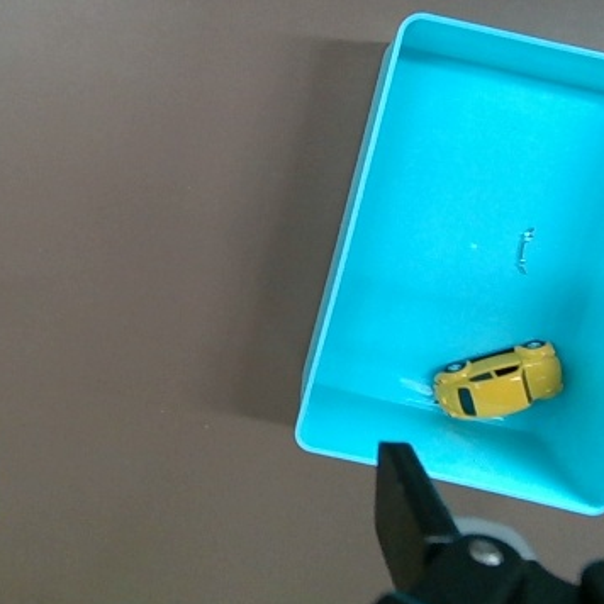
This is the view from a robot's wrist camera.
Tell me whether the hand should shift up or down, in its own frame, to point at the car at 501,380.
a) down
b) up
a) down
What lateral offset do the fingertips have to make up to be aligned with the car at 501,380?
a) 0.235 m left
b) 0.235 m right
b) 0.235 m right
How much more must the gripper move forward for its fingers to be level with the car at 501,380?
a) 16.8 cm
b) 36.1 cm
b) 36.1 cm
